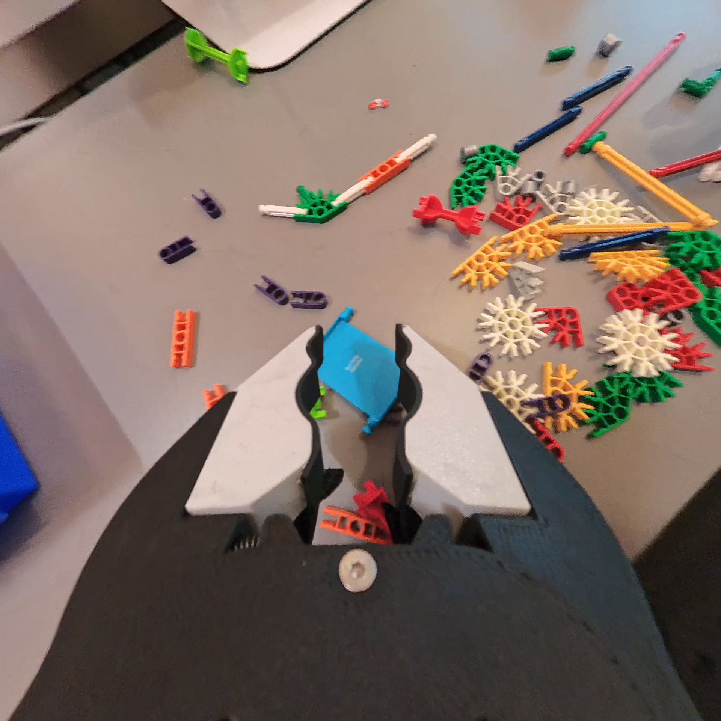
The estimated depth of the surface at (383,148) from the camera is 0.22 meters.
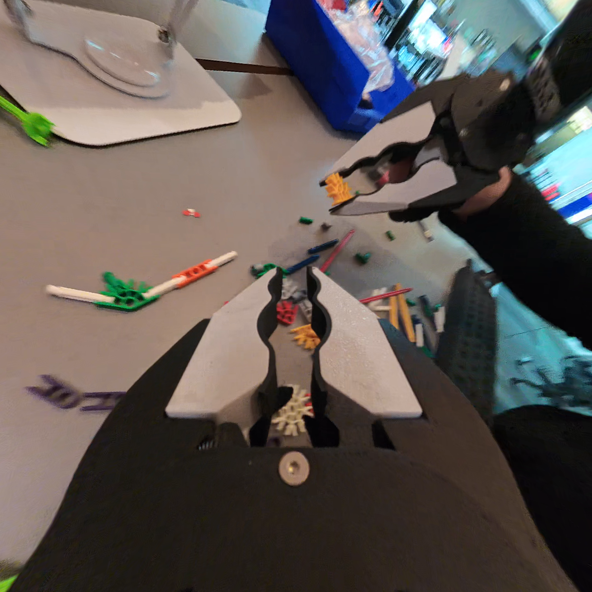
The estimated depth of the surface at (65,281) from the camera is 0.16 meters.
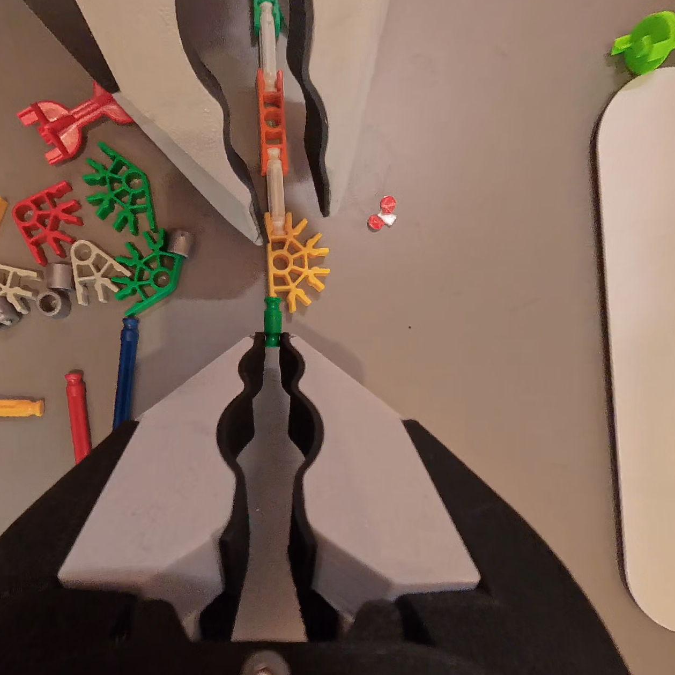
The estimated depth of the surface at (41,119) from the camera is 0.14 meters.
